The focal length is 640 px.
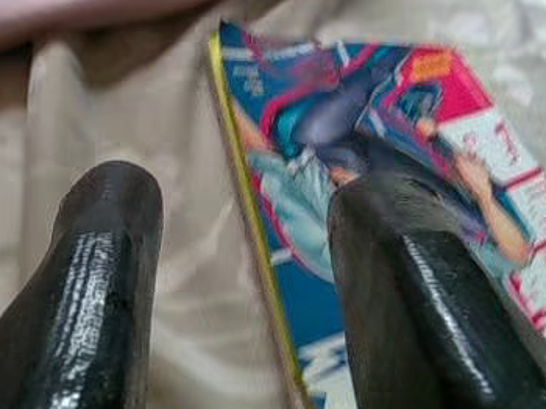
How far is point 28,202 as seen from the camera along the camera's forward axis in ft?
0.77

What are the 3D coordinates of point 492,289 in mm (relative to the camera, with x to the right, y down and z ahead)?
(23, 9, 70)

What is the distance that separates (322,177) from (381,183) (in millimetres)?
175

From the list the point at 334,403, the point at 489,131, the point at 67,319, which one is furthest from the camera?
the point at 489,131

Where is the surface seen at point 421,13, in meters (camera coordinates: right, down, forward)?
(0.093, -0.121, 0.404)

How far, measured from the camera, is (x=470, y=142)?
0.32 meters

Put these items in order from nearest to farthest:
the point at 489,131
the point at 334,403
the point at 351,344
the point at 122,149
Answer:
the point at 351,344, the point at 334,403, the point at 122,149, the point at 489,131

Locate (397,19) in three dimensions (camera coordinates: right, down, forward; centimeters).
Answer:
(7.6, -11.4, 39.4)

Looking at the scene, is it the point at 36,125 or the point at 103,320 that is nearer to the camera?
the point at 103,320

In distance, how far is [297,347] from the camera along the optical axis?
0.21 metres

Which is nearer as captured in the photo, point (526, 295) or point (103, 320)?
point (103, 320)

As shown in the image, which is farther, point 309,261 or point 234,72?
point 234,72

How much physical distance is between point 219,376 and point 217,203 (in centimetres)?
8.0

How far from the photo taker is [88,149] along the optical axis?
266 millimetres

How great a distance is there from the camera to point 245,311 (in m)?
0.24

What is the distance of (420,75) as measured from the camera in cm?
34.4

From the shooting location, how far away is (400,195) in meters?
0.09

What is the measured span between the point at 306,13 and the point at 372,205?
30.3cm

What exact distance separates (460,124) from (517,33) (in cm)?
12.4

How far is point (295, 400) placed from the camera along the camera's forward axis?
206mm

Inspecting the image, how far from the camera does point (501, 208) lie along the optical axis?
0.29 m

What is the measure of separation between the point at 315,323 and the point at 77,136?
0.13 meters

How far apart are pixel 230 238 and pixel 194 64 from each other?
0.11 meters
